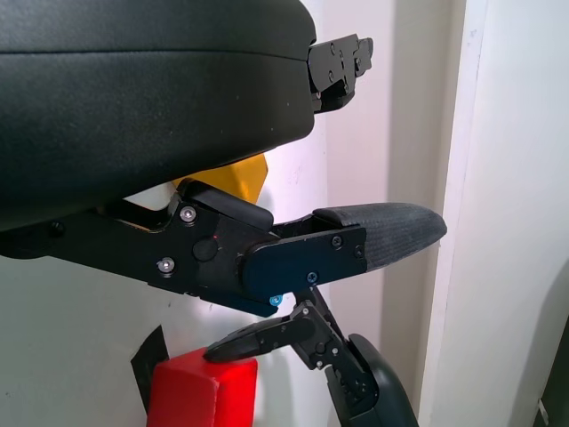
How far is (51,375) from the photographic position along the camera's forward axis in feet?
0.461

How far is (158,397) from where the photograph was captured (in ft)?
0.631

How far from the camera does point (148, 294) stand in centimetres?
19.1

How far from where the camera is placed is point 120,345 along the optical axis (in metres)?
0.173

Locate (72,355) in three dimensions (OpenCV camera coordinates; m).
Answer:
(-0.091, 0.062, 0.149)

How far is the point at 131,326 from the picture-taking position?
0.180 metres

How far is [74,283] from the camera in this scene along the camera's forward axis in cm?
14.8

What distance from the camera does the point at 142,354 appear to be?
0.618 feet

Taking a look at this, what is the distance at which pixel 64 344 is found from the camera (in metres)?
0.145

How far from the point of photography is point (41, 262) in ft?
0.443
